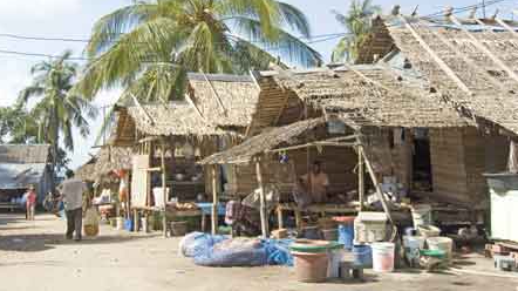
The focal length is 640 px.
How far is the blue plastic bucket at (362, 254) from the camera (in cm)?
939.8
